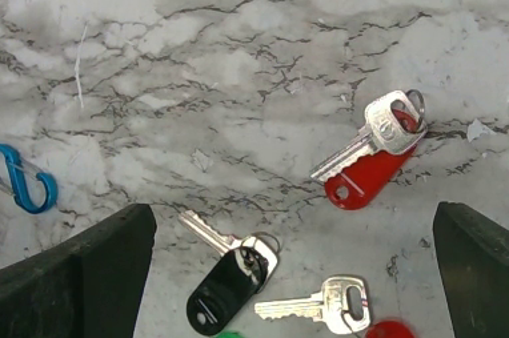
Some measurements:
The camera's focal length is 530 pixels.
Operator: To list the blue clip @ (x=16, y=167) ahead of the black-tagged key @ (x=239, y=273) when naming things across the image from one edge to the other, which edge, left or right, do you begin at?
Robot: left
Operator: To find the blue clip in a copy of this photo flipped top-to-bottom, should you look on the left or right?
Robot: left
